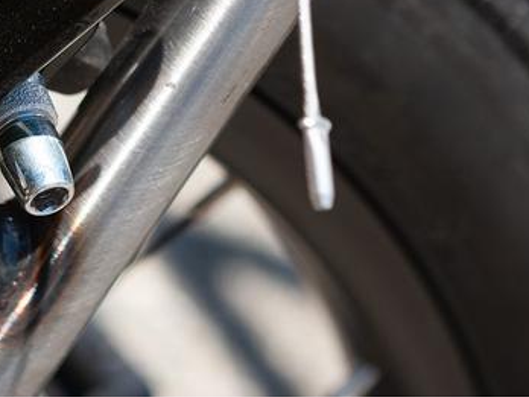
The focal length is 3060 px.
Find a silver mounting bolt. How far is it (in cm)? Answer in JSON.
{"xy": [31, 148], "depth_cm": 44.0}
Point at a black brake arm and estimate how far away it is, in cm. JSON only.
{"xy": [25, 35], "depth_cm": 43.7}
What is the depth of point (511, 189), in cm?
57.3
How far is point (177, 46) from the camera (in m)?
0.454
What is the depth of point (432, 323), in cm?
59.5
